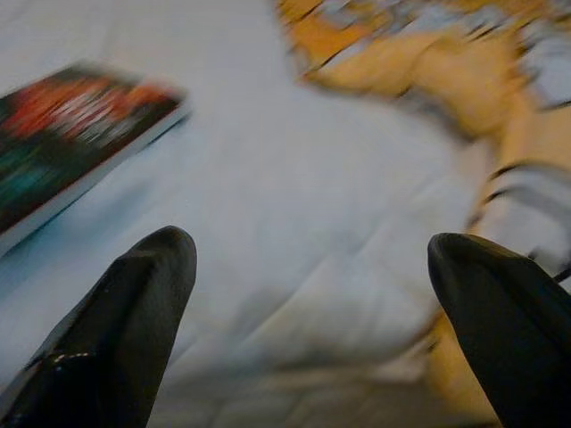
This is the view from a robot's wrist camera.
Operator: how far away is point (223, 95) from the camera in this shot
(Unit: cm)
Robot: 40.9 centimeters
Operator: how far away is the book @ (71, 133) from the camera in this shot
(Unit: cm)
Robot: 30.0 centimeters
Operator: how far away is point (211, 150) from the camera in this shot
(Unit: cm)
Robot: 33.4 centimeters
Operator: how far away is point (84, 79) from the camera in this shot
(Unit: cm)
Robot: 35.4 centimeters
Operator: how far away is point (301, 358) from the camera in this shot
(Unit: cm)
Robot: 26.4 centimeters
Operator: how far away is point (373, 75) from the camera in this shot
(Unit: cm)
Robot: 40.6 centimeters
